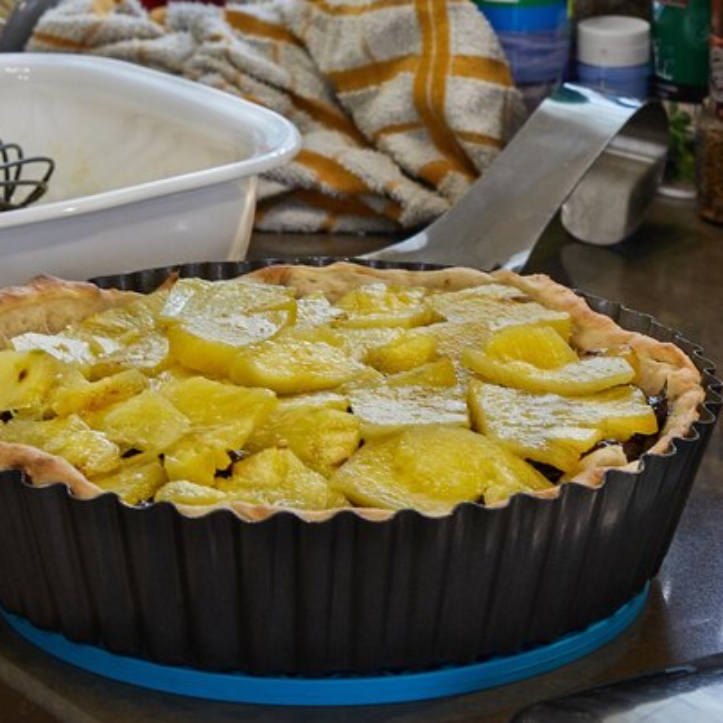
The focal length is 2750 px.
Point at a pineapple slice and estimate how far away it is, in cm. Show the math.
Pixel: (433, 470)
Edge pixels: (332, 476), (539, 472)
Apparent size = √((539 - 332)² + (476 - 472)²) = 207 px
Actual size ≈ 6.0 cm
Depth = focal length × actual size / apparent size = 2750 × 6.0 / 207 = 79.7 cm
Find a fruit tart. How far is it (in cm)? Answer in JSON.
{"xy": [309, 391], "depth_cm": 86.8}
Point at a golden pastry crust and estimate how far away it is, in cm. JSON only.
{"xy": [302, 278], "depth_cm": 95.2}
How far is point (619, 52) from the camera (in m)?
1.217
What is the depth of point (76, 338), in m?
0.907
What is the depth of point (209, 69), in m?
1.211
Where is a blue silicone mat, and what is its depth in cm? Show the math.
Pixel: (331, 686)
Edge pixels: (24, 637), (632, 621)
Apparent size = √((632 - 24)² + (637 - 621)²) = 608 px
Actual size ≈ 17.9 cm
Depth = focal length × actual size / apparent size = 2750 × 17.9 / 608 = 81.0 cm
